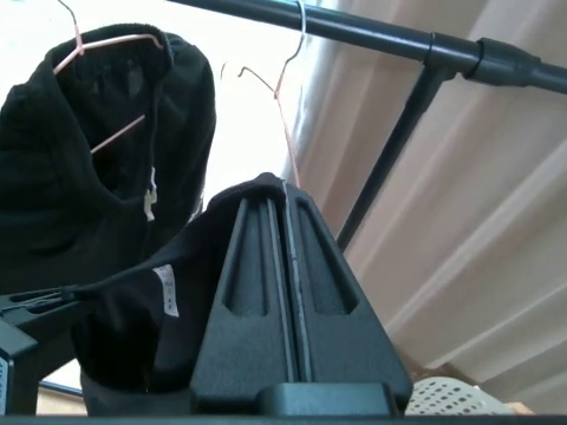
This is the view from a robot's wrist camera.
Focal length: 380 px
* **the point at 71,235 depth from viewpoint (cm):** 43.2
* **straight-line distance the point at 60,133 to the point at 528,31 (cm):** 60.0
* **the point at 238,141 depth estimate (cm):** 93.7
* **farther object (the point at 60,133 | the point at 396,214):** point at 396,214
